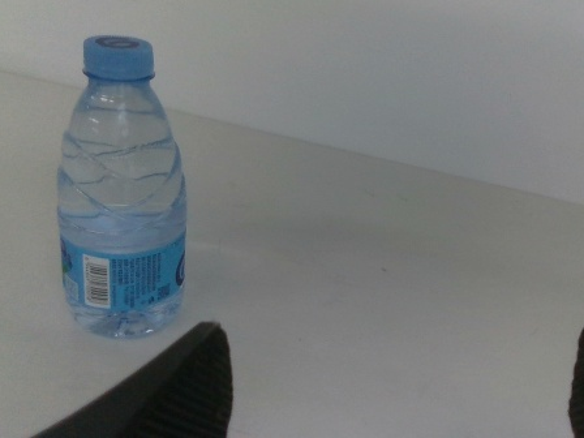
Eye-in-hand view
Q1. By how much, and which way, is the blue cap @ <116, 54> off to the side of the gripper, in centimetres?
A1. I need to move sideways to line up with the blue cap @ <116, 54>, and the move is 13.1 centimetres left.

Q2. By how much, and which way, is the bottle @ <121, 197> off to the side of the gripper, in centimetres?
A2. I need to move sideways to line up with the bottle @ <121, 197>, and the move is 13.9 centimetres left.

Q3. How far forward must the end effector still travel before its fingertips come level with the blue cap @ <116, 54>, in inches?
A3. Only counting the approach direction, the blue cap @ <116, 54> is forward of the fingertip plane by 7.5 inches.

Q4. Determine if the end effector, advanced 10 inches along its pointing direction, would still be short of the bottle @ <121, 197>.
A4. No.

